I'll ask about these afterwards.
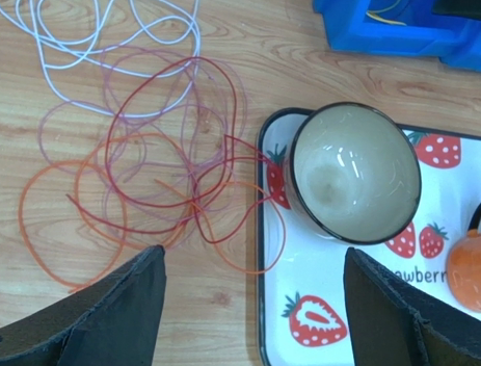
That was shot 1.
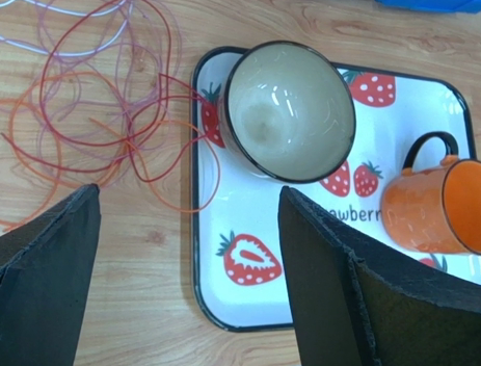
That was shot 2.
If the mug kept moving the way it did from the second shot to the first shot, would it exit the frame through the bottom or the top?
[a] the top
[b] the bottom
[b] the bottom
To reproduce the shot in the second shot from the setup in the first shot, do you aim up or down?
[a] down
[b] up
[a] down
